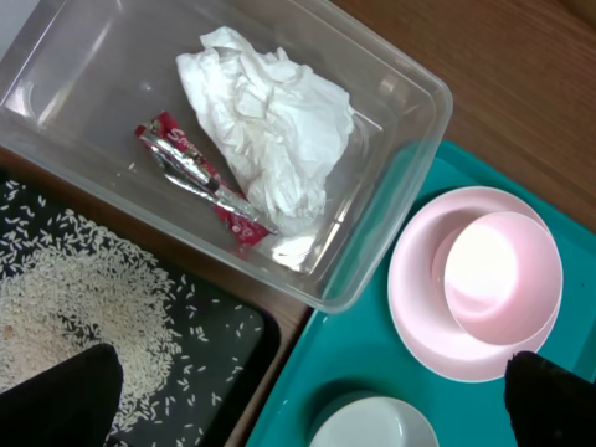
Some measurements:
**Question:** What's the range from the camera to the spot at pixel column 276, row 36 in centimetres? A rough figure will do. Say it as you would aloud.
**Answer:** thirty-five centimetres

**Question:** Please give distance of the spot at pixel column 276, row 36 from the spot at pixel column 394, row 205. (Unit: centimetres) A rough figure will do. Say it as you would aloud.
**Answer:** eighteen centimetres

**Question:** Give the depth of the spot at pixel column 45, row 297 relative to the camera. (Unit: centimetres) A rough figure will do. Say it as you would aloud.
**Answer:** thirty-three centimetres

**Question:** how about the spot at pixel column 10, row 252, is it farther than 19 centimetres from the camera
Answer yes or no.
**Answer:** yes

